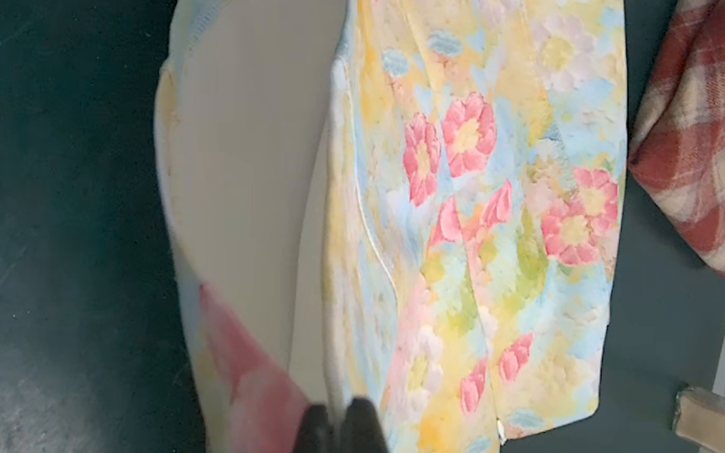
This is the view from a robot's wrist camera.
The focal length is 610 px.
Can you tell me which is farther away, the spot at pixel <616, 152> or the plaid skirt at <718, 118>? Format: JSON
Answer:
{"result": "plaid skirt at <718, 118>"}
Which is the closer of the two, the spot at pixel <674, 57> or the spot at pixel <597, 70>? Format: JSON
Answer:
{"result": "spot at pixel <597, 70>"}
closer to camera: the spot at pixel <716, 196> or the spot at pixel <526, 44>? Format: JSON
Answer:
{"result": "spot at pixel <526, 44>"}
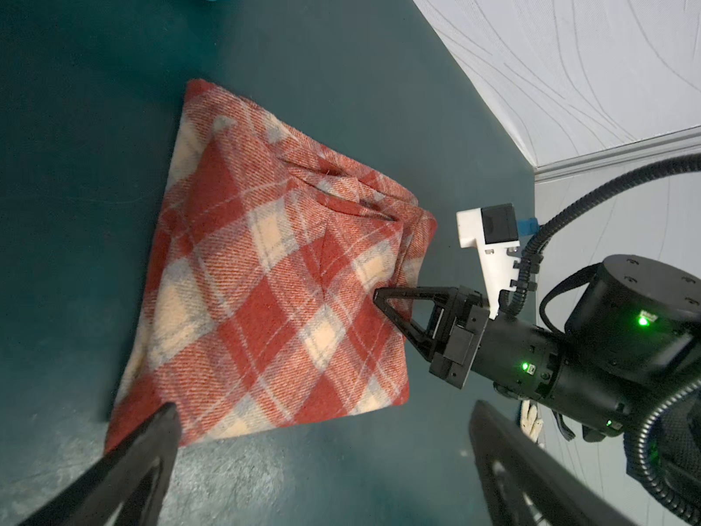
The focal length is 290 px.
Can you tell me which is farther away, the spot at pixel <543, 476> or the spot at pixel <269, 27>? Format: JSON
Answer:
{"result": "spot at pixel <269, 27>"}
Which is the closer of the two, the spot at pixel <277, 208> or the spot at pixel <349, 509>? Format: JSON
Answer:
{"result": "spot at pixel <277, 208>"}
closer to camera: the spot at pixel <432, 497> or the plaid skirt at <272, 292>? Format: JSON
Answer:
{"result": "plaid skirt at <272, 292>"}
